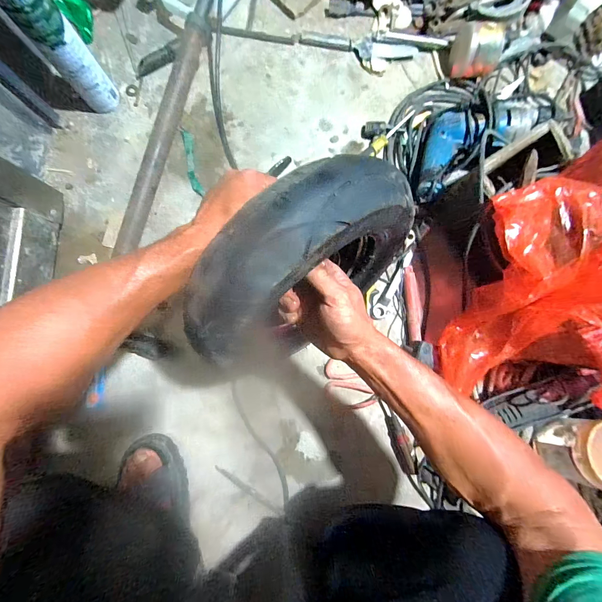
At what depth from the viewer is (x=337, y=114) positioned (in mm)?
618

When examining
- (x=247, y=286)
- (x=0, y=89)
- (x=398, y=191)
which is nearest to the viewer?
(x=247, y=286)

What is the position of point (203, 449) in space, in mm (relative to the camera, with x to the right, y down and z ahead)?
(-181, 276, 551)

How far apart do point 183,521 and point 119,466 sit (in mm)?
148

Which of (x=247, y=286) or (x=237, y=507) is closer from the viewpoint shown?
(x=247, y=286)

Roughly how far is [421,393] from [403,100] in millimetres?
590

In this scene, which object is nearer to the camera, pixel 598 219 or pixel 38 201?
pixel 598 219

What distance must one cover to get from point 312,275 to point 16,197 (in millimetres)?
497

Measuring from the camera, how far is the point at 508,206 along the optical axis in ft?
1.321

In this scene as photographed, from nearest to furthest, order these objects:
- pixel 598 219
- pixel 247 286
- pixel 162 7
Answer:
pixel 247 286
pixel 598 219
pixel 162 7

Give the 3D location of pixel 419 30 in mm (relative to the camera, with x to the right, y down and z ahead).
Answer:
(247, -564, 616)

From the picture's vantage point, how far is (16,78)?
0.504 meters

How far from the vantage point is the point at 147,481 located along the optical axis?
504 millimetres

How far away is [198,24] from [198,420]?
2.313 feet

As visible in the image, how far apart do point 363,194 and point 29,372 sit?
0.285m

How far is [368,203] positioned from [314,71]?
1.719 ft

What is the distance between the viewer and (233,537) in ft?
1.758

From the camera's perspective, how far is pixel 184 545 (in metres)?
0.473

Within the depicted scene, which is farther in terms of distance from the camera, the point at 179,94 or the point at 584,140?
the point at 584,140

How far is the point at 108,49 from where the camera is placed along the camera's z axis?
60.4 centimetres

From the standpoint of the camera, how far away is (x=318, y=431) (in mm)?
565

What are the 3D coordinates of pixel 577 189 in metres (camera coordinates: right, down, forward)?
(0.352, -0.142, 0.377)

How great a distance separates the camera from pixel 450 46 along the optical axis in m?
0.619
